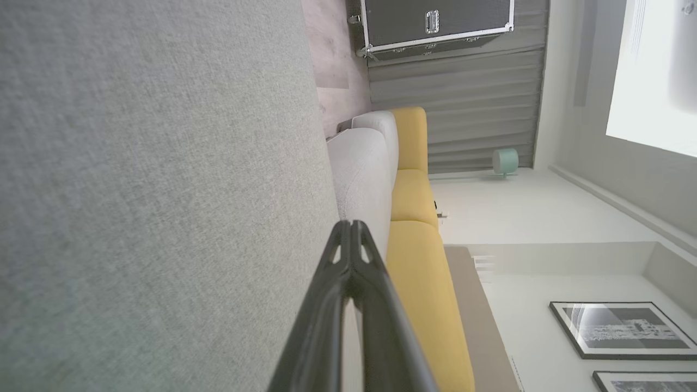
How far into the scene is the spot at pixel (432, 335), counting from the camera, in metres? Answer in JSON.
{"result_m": 0.90}
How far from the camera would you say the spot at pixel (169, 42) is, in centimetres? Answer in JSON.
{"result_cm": 13}
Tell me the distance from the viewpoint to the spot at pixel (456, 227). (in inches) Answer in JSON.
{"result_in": 87}
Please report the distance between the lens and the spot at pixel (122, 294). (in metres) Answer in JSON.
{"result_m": 0.11}
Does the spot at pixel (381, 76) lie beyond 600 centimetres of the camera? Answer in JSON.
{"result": false}
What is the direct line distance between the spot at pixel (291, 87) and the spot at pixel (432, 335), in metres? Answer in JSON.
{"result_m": 0.91}
